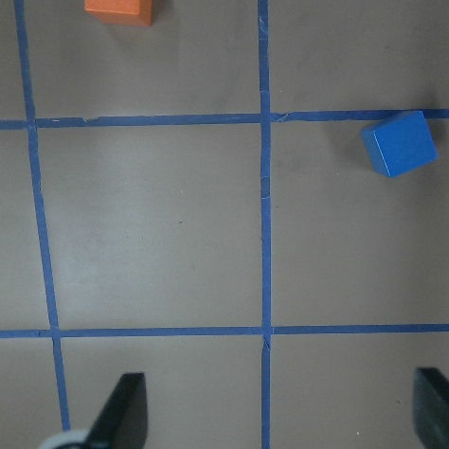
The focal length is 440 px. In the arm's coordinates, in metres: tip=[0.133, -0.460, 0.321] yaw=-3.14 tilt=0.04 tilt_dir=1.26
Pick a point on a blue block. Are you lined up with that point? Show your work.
Blue block: at (399, 143)
Where the gripper would land: (259, 231)
Gap right in the picture ≈ 0.130 m
Gap up in the picture ≈ 0.091 m
Picture right, in the arm's axes = (cos(yaw), sin(yaw)) = (cos(-3.14), sin(-3.14)) = (-1.000, -0.002)
Picture up, in the arm's axes = (-sin(yaw), cos(yaw)) = (0.002, -1.000)
Move = gap right × picture right + gap up × picture up = 0.130 × (-1.000, -0.002) + 0.091 × (0.002, -1.000) = (-0.130, -0.091) m
New position = tip + move = (0.133, -0.460) + (-0.130, -0.091) = (0.003, -0.551) m
Length of the move = √((-0.130)² + (-0.091)²) = 0.159 m
Lined up (within 0.02 m)? 0.159 ≥ 0.02, so no
